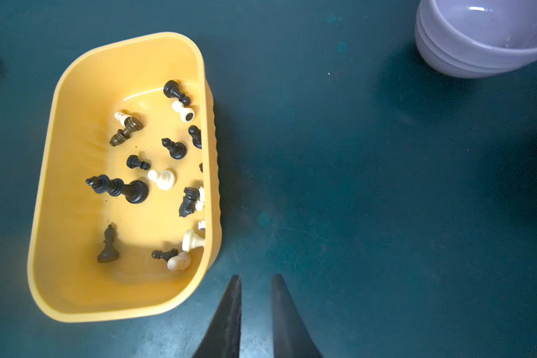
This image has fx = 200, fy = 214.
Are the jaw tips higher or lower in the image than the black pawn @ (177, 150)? Lower.
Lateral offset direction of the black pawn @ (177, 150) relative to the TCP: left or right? Left.
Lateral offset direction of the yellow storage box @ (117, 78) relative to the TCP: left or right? Left.
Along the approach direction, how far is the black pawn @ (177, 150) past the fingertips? 16.8cm.
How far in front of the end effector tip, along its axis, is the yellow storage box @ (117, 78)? 21.7cm.
